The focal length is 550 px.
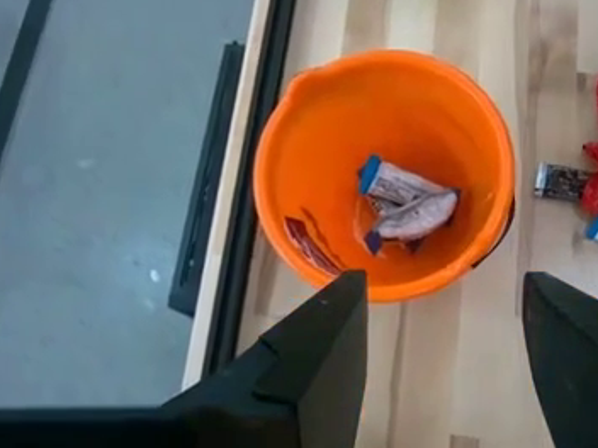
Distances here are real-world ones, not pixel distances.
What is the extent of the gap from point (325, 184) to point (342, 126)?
4.7 centimetres

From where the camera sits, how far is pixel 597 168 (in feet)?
1.420

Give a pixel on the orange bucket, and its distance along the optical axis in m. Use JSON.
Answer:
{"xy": [386, 167], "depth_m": 0.437}

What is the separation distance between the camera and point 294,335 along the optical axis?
0.078 meters

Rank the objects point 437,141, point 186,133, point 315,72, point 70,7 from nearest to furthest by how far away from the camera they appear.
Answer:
point 315,72 → point 437,141 → point 186,133 → point 70,7

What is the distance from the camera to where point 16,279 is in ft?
5.100

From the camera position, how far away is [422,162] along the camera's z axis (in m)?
0.437

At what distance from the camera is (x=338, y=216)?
1.469 feet

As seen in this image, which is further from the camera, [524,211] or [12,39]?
[12,39]

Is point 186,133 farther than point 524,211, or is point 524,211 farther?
point 186,133

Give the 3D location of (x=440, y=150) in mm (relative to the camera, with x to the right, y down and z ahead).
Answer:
(111, -58, 419)

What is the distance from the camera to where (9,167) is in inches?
64.43

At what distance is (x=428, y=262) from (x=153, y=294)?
3.660ft

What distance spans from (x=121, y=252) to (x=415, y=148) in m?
1.192

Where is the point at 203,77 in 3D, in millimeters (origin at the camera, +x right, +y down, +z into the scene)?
(-251, -398, 1535)

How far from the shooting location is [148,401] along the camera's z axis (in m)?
1.385

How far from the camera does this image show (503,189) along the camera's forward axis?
32.2cm

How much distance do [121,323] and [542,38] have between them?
1243 mm
